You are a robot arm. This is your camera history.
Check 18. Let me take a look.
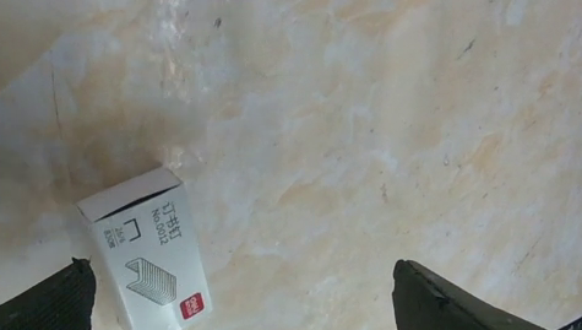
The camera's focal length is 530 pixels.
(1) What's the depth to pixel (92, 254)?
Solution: 165 mm.
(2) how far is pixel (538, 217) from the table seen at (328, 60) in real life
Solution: 210 mm.
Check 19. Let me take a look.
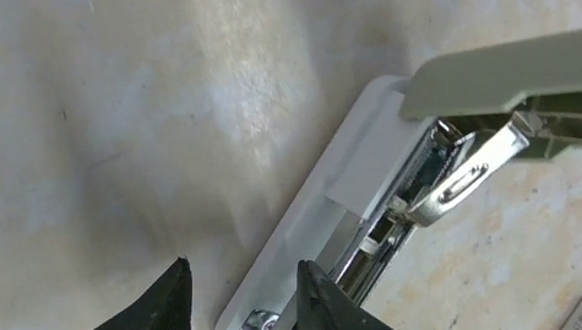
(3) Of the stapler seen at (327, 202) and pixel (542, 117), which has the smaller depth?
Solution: Pixel (542, 117).
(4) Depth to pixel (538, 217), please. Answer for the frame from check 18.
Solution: 336 mm.
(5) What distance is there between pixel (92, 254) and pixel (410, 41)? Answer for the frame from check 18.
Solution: 143 mm.
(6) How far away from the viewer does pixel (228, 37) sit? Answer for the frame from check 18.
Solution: 167 mm.
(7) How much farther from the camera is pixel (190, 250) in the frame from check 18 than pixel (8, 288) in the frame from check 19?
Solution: 35 mm.
